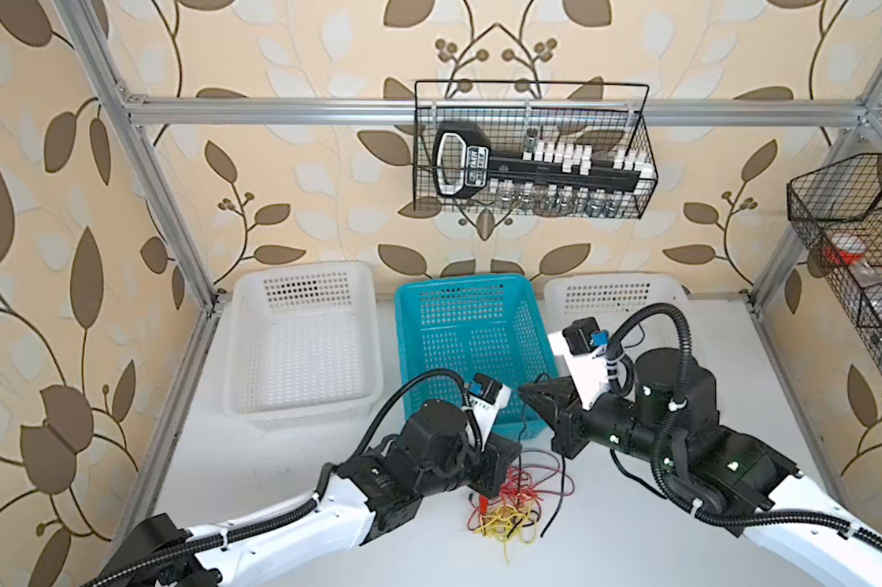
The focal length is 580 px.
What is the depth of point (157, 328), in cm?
106.6
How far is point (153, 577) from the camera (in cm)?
48.6
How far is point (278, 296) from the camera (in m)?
1.160
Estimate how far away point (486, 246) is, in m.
1.159
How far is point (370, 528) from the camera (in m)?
0.588
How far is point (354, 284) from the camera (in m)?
1.154
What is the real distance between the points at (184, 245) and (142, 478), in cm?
45.0
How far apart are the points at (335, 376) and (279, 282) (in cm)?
22.4
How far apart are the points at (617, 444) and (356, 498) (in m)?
0.275
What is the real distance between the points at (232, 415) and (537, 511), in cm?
50.8
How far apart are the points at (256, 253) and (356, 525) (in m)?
0.784
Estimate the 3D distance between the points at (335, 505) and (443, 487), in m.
0.160
